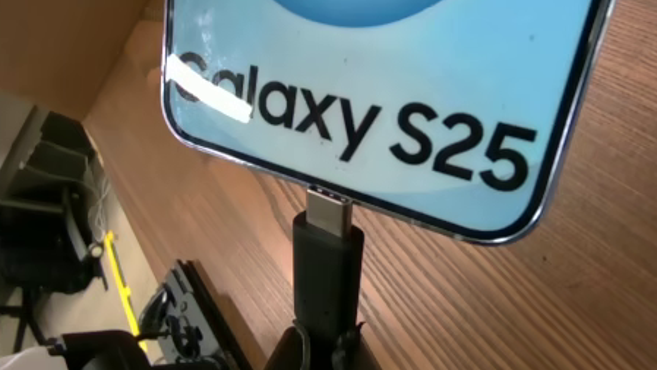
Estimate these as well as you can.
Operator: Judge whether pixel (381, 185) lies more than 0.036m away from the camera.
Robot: Yes.
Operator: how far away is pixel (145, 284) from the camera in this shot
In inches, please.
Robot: Roughly 74.9in.
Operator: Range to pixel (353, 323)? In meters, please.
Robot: Roughly 0.090m.
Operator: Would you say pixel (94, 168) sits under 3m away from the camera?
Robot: Yes.
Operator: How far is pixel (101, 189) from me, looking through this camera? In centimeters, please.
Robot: Roughly 229.8cm.
